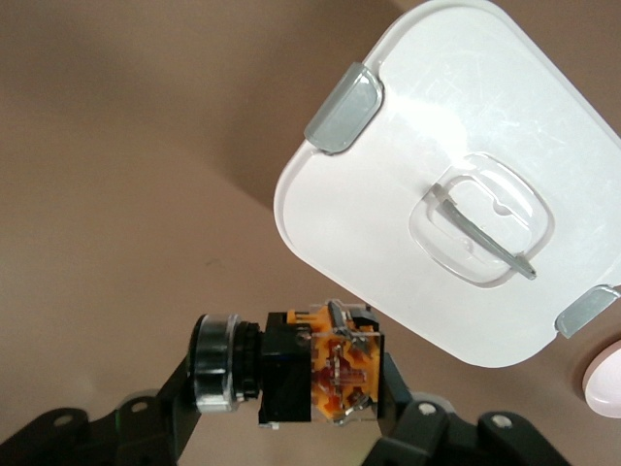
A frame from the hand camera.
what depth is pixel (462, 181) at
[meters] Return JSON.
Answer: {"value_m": 0.302}
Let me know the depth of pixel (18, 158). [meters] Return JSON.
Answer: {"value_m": 0.421}
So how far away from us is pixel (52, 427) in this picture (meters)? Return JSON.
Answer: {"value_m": 0.099}
